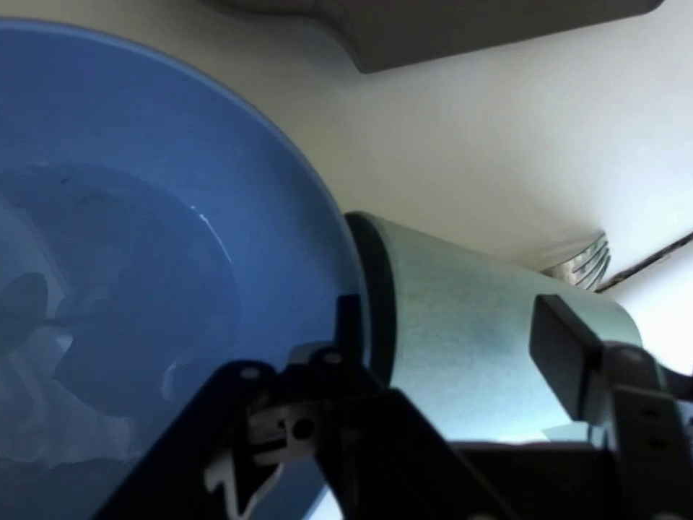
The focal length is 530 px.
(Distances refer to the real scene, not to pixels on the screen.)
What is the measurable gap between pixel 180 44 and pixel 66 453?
154mm

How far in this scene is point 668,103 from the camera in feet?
0.982

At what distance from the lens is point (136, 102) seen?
0.151 metres

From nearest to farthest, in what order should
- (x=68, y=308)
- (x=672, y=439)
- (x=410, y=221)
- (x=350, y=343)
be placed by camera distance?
(x=672, y=439)
(x=350, y=343)
(x=68, y=308)
(x=410, y=221)

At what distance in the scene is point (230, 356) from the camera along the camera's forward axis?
0.209 m

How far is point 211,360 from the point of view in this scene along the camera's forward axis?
0.680ft

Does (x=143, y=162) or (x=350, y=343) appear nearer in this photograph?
(x=350, y=343)

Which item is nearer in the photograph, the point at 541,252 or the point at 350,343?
the point at 350,343

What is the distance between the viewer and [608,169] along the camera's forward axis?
0.288 metres

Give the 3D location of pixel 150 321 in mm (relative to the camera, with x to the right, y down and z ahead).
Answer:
(-73, 23, 199)

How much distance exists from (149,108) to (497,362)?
130 millimetres

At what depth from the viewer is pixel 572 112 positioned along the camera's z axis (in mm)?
275

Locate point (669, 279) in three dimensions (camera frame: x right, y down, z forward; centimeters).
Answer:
(18.6, 1.1, 30.3)

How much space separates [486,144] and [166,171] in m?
0.153

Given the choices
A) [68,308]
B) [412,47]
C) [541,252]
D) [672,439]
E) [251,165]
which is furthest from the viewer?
[541,252]

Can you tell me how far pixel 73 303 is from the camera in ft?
0.617

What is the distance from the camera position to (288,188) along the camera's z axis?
0.527ft

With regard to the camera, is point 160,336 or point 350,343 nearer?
point 350,343

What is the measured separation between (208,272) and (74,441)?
0.247 feet

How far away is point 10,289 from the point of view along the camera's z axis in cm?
18.0

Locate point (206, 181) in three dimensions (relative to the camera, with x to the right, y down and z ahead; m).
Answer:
(-0.047, -0.026, 0.178)

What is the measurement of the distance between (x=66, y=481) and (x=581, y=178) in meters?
0.270

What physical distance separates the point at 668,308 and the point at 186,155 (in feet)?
0.914
